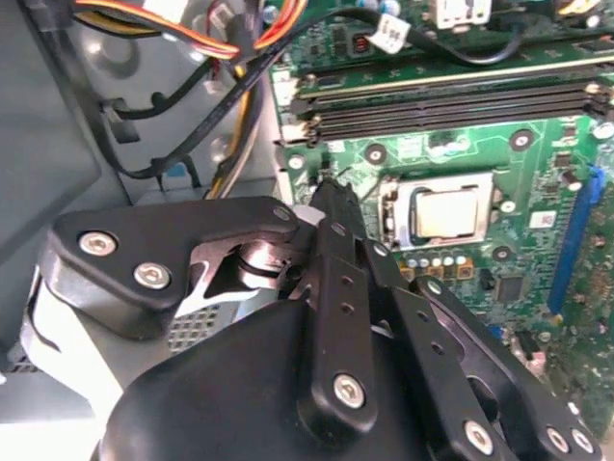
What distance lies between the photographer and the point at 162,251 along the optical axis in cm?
7.9

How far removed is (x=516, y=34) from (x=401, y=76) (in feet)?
0.143

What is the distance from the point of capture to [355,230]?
136 millimetres

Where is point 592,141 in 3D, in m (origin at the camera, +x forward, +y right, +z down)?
(0.193, 0.146, -0.046)

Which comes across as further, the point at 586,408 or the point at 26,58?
the point at 586,408

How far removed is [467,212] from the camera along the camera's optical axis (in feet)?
0.707

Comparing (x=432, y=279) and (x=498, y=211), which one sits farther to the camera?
(x=498, y=211)

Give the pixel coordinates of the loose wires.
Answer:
(195, 38)

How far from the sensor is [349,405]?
61 mm

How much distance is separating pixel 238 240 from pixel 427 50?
0.383ft

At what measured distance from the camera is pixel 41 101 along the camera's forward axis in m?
0.182

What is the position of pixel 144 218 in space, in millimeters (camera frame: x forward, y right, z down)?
(85, -36, -3)

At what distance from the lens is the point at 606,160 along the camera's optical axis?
0.198m

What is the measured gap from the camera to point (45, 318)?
0.074m

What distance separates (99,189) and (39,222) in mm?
52

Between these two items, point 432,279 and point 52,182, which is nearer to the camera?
point 432,279

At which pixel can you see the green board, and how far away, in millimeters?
(538, 181), 208 millimeters

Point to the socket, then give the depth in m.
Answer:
(389,206), 0.217 m

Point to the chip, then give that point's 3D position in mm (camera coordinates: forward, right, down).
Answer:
(445,208), at (215, 78, -12)

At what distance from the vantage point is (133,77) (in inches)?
7.97

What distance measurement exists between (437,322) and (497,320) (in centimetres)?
20.8
